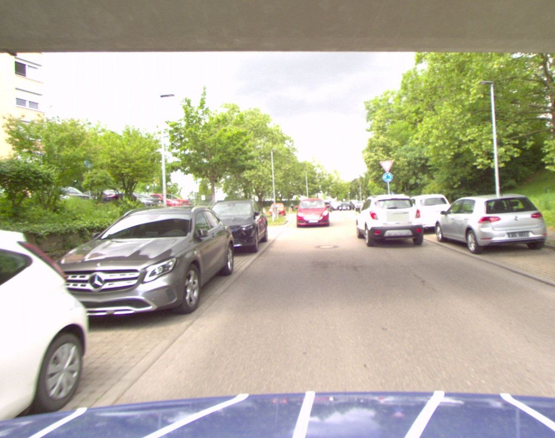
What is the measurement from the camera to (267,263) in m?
10.5

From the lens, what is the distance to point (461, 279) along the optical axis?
7322mm

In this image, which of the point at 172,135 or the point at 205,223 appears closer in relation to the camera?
the point at 205,223

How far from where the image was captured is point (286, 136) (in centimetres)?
7095

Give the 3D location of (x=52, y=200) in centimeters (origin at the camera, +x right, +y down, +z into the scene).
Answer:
(-705, -62, 1285)

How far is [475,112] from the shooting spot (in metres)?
21.4

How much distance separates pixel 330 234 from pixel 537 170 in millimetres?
20821

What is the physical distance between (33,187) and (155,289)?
8297 mm

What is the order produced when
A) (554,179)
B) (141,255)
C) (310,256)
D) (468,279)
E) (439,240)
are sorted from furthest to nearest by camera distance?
(554,179)
(439,240)
(310,256)
(468,279)
(141,255)

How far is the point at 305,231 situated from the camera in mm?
19803

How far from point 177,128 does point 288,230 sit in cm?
1169

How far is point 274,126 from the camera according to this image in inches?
2788

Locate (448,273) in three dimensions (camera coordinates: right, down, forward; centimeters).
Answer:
(372, 117, 793)

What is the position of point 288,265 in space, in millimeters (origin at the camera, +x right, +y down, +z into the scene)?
(363, 1182, 9950)

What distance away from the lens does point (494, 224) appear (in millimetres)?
8667

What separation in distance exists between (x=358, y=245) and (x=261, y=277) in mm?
5488

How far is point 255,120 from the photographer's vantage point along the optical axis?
62.2 meters

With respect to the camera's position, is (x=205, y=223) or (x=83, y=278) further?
(x=205, y=223)

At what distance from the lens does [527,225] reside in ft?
27.7

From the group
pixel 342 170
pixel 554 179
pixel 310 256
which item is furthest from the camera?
pixel 342 170

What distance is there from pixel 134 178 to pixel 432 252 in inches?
521

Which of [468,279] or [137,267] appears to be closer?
[137,267]

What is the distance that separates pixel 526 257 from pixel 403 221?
3.24 metres
